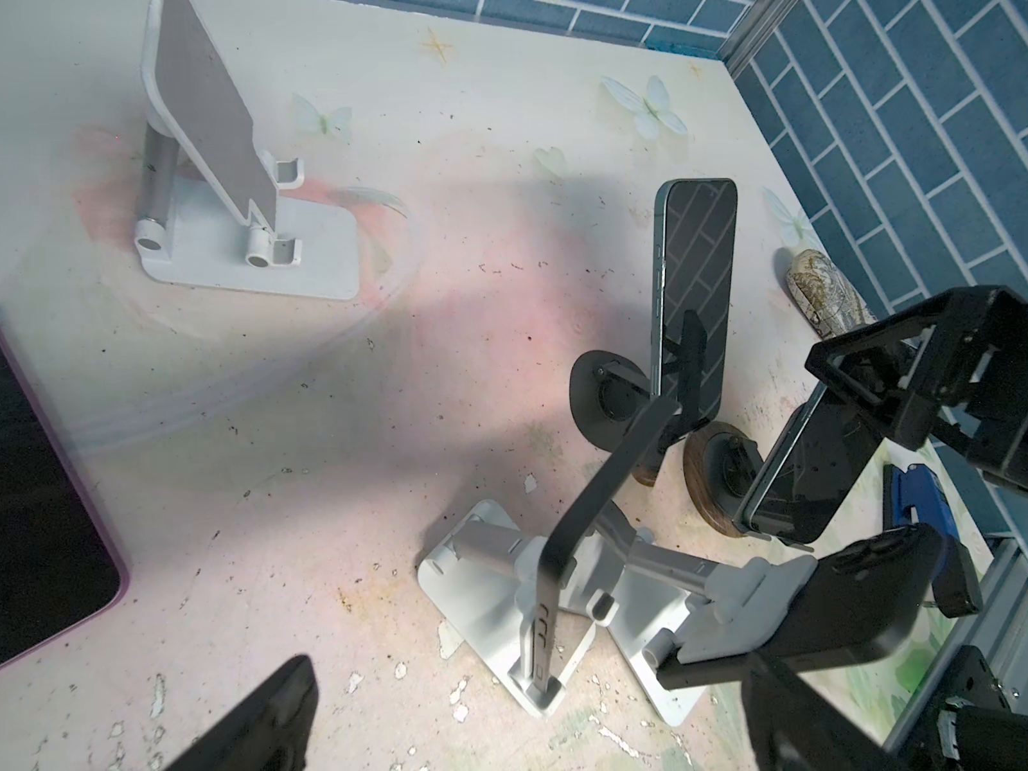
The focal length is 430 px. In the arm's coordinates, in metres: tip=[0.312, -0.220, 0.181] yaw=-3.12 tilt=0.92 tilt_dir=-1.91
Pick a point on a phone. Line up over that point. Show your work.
Phone: pixel (22, 568)
Going straight down, the gripper lands at: (391, 632)
Offset right in the image ≈ -0.156 m
Offset up in the image ≈ 0.028 m
Image right, in the arm's axes = (cos(yaw), sin(yaw)) = (cos(-3.12), sin(-3.12)) = (-1.000, -0.022)
Image up, in the arm's axes = (-sin(yaw), cos(yaw)) = (0.022, -1.000)
Move = offset right × image right + offset up × image up = -0.156 × (-1.000, -0.022) + 0.028 × (0.022, -1.000) = (0.157, -0.025) m
Goal = tip + move = (0.312, -0.220) + (0.157, -0.025) = (0.469, -0.245) m
Distance to move = √(0.157² + (-0.025)²) = 0.159 m
Already lined up (within 0.02 m)? 0.159 ≥ 0.02, so no
